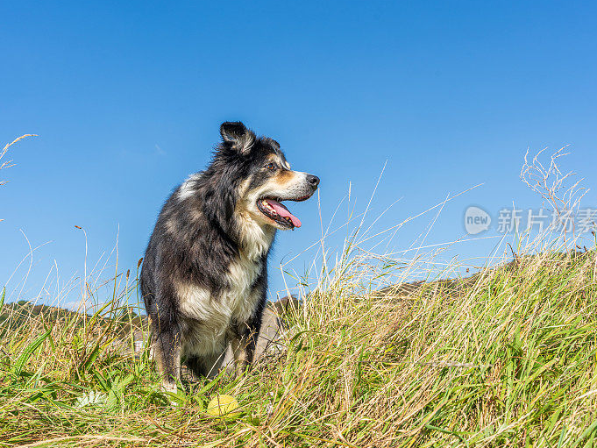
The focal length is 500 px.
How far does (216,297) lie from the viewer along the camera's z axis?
4.45 metres

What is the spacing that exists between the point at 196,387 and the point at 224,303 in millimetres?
829

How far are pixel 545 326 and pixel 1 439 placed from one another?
3187mm

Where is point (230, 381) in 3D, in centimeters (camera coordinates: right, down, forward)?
(-56, 130, 420)

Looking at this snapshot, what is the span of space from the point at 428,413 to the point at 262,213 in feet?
7.90

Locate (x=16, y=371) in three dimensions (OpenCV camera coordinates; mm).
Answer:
(-1731, 903, 3139)

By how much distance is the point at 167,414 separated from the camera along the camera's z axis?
3.09 m

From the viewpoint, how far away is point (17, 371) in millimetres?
3139

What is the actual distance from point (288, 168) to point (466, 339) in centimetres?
249

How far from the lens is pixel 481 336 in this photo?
3.04m

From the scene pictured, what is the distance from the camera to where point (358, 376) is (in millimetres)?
2939

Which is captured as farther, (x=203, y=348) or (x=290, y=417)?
(x=203, y=348)

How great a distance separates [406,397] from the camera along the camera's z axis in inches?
110

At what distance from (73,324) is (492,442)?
121 inches

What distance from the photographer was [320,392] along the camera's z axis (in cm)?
291

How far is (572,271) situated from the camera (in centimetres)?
400

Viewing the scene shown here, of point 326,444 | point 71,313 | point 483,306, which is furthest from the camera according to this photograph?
point 71,313

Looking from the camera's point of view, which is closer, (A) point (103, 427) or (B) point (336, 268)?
(A) point (103, 427)

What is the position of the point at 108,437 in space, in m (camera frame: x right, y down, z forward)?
(-0.92, 1.04, 2.48)

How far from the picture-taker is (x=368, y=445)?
2.58 metres

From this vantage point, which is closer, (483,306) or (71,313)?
(483,306)

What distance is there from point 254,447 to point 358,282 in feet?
7.02

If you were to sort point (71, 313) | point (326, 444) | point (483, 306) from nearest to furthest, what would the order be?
point (326, 444) → point (483, 306) → point (71, 313)
